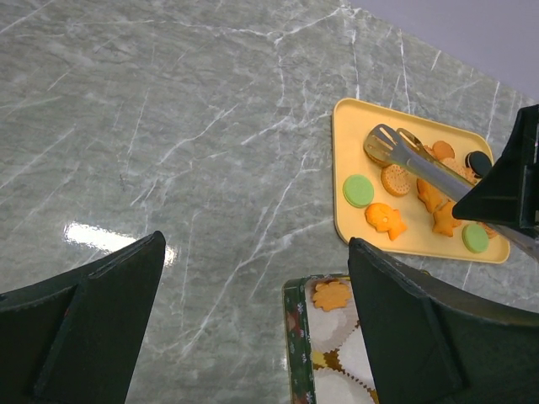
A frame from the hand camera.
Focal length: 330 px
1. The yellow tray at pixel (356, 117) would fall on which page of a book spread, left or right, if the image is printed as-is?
right
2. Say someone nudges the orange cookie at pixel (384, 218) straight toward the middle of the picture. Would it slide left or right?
left
